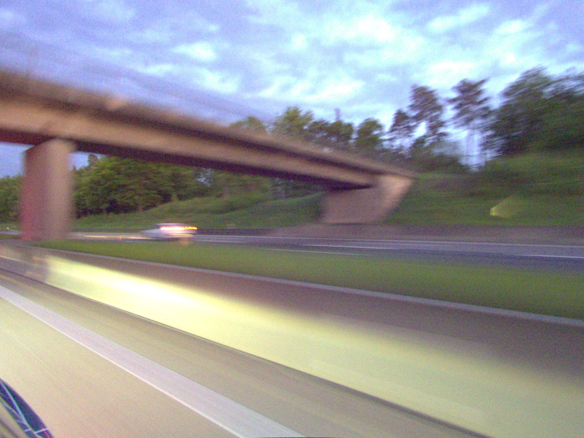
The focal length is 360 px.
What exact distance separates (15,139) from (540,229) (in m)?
28.2

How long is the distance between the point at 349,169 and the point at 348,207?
17.8 ft

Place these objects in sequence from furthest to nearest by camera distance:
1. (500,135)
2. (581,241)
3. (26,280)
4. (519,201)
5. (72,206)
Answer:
(500,135) → (519,201) → (581,241) → (72,206) → (26,280)

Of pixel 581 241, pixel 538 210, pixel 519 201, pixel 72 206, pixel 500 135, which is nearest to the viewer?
pixel 72 206

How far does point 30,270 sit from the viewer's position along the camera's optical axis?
409 inches

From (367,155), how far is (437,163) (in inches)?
1698

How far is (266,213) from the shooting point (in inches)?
1788

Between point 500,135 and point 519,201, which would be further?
point 500,135

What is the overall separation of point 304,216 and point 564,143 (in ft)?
88.2

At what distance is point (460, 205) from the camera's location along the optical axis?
28.6 meters

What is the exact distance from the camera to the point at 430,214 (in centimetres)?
2870

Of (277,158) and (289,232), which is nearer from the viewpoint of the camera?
(277,158)

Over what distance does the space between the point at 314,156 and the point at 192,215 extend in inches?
1517

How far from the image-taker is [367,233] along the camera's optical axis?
30.7 m

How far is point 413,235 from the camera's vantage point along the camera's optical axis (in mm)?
27981

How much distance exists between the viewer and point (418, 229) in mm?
27857

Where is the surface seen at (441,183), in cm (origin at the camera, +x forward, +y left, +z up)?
(3330, -1380, 319)

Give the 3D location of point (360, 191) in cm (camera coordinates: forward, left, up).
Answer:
(3297, -625, 243)

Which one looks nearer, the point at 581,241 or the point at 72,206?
the point at 72,206

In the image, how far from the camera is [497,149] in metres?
65.7

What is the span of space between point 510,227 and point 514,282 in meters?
24.1

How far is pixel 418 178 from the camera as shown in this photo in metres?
35.3

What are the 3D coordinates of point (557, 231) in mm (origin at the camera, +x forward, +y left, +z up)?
(21984, -16292, -774)
